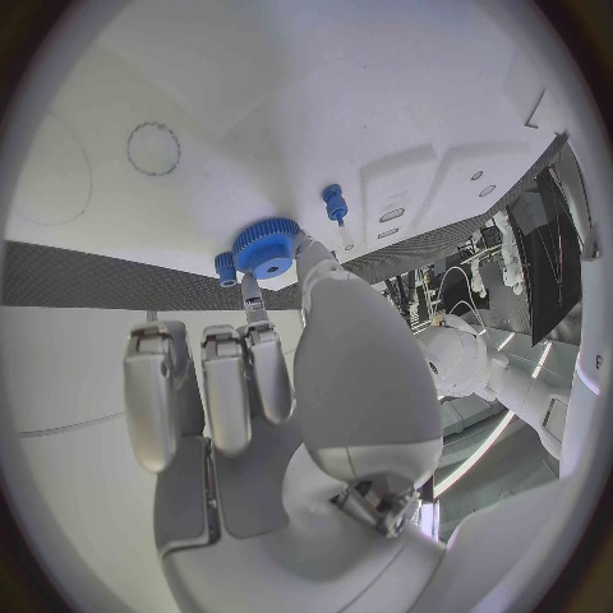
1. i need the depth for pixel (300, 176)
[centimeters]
about 8.9 cm
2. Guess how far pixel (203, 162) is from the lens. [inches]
about 2.4 in
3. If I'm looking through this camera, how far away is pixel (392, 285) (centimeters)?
about 70.3 cm
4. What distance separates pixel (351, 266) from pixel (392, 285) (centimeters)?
about 51.1 cm
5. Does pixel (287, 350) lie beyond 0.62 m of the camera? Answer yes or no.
yes
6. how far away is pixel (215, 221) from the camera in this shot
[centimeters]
about 10.2 cm
